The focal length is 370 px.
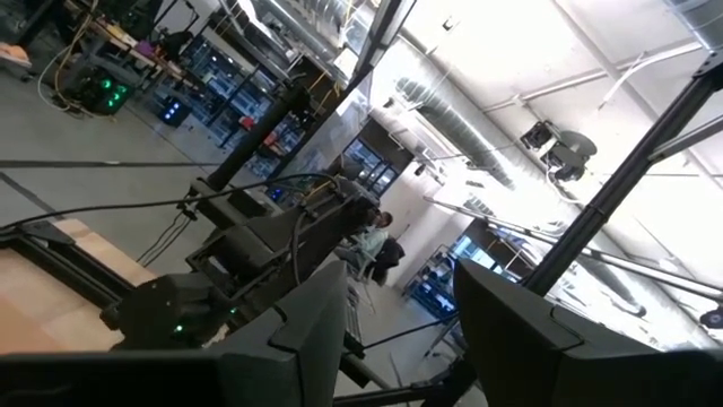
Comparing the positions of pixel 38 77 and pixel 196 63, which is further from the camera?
pixel 196 63

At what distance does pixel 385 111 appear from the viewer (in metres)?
5.12

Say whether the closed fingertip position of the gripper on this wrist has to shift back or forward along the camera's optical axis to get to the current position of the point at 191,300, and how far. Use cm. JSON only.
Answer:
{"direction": "forward", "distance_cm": 25.2}

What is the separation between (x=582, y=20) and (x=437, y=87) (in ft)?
5.86

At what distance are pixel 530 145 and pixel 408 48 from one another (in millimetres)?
1708

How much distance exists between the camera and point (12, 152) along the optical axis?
90.41 inches

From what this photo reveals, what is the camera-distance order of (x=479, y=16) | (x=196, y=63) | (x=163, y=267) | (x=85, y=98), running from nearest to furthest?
(x=163, y=267) → (x=479, y=16) → (x=85, y=98) → (x=196, y=63)

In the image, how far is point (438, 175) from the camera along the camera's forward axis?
5151 mm

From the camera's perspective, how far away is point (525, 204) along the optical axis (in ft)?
15.09

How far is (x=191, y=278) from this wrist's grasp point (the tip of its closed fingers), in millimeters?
330

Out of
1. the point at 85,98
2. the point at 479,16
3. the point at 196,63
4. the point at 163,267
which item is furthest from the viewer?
the point at 196,63

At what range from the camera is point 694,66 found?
7.313 ft

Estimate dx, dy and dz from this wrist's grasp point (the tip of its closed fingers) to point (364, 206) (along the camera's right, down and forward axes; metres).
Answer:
(-0.010, -0.020, 0.465)

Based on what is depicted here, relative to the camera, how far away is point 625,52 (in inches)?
97.28

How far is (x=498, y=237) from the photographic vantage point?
4977 mm

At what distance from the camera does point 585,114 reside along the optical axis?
324.0 centimetres

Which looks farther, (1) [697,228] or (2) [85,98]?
(2) [85,98]

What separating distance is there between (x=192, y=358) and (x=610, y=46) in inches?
126.74

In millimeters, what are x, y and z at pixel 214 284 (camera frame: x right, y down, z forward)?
(-163, 84, 395)

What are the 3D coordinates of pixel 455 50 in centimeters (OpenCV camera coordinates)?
(95.2, -163.4, 379.8)

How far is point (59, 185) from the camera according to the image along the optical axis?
7.701 ft

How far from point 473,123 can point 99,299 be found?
420.5cm

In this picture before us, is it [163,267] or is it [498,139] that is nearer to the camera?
[163,267]

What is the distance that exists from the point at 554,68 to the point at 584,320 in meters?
3.58

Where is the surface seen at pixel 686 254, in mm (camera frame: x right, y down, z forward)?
(3222, 478, 3622)

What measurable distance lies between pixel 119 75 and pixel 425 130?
3.67 m

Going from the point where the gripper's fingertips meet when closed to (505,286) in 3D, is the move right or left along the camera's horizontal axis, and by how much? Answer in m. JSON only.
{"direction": "right", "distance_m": 0.022}
